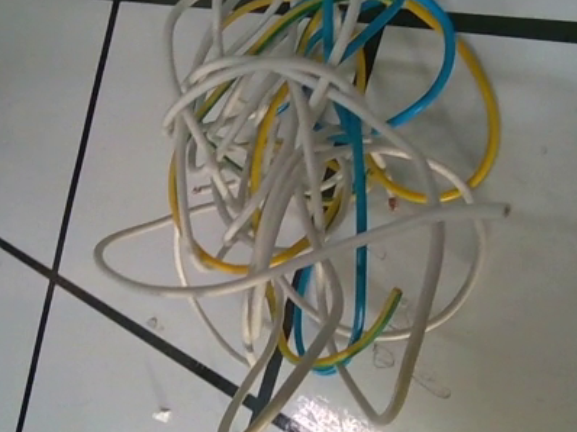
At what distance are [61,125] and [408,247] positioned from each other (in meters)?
0.139

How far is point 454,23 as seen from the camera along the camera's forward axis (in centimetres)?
12.7

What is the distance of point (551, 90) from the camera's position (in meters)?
0.115

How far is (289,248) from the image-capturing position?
13.0 centimetres

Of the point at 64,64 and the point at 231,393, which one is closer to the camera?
the point at 231,393

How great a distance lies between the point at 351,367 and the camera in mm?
132

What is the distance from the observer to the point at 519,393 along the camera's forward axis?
11.2 centimetres

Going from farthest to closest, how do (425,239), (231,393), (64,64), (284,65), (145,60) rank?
(64,64) > (145,60) > (231,393) > (425,239) > (284,65)

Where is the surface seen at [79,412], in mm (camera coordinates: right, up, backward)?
(-72, -67, -187)

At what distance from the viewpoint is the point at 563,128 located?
113mm

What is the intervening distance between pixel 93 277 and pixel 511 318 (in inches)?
5.20

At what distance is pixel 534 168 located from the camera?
11.5 cm

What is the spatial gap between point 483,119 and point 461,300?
3.7 centimetres

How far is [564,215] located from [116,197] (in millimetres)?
130

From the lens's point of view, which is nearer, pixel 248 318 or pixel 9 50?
pixel 248 318

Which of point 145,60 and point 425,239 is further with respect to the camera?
point 145,60

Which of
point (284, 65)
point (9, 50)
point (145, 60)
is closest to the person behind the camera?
point (284, 65)

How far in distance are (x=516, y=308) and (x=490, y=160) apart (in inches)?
1.17

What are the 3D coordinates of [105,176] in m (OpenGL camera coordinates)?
(-0.061, 0.013, -0.189)

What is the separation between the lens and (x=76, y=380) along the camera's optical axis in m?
0.189

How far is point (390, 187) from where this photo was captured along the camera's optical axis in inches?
4.97

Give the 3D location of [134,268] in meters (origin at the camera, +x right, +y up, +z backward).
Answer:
(-0.049, -0.017, -0.177)
